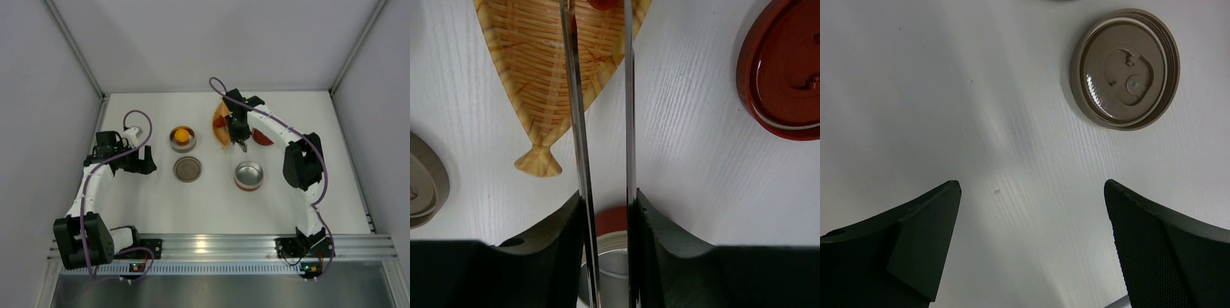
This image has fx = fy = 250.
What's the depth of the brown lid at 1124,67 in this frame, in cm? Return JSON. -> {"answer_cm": 25.5}
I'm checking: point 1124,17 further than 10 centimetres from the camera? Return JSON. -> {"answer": true}
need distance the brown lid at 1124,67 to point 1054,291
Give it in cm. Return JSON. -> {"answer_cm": 25.4}
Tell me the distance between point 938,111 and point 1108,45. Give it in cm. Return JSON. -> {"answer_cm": 17.5}
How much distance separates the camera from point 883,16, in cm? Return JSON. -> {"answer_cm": 20.0}
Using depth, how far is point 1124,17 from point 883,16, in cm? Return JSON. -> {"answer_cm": 21.6}
